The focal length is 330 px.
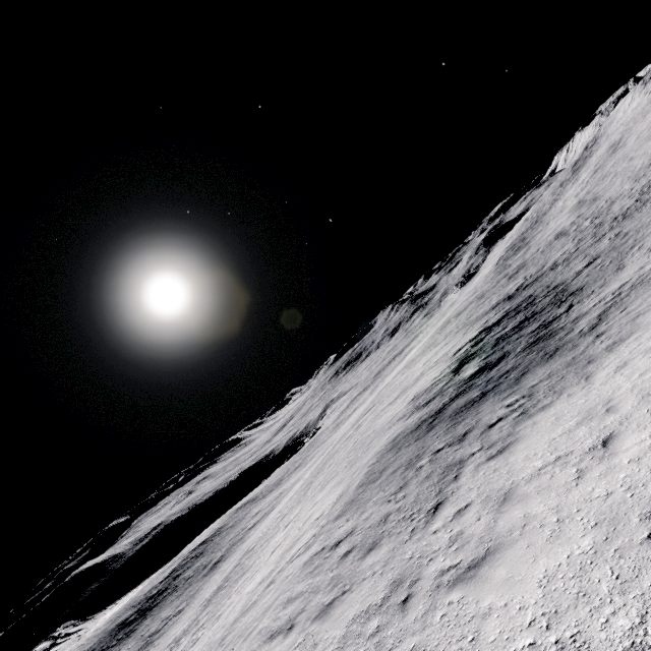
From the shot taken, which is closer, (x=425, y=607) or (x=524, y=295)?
(x=425, y=607)

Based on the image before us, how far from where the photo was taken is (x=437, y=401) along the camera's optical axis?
1769cm

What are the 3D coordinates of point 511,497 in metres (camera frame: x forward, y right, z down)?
(6.64, 3.79, 3.52)

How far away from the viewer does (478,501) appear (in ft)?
24.0

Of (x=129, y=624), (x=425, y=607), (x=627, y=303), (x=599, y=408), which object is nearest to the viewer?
(x=425, y=607)

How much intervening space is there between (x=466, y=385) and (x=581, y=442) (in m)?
10.5

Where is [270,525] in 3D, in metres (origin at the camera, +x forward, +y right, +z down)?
(31.59, -5.38, 19.40)

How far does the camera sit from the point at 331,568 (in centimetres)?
951

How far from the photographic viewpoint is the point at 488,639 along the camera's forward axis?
13.5 feet

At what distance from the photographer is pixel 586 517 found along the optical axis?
190 inches

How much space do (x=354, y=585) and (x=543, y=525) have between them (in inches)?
188

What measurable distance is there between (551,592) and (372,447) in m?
15.3

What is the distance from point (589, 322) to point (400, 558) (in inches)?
509

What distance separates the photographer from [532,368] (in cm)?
1347

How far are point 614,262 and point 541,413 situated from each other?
16.5 m

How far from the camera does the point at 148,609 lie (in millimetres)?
46312

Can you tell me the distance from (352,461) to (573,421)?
14.5 metres

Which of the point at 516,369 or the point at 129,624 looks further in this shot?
the point at 129,624

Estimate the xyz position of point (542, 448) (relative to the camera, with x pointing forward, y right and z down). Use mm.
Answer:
(7598, 5069, 2861)

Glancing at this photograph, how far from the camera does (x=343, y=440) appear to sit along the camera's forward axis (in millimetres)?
31750

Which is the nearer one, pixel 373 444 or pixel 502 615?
pixel 502 615

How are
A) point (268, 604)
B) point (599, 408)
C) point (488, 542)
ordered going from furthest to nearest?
point (268, 604) > point (599, 408) > point (488, 542)

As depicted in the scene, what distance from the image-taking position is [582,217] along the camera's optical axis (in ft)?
140
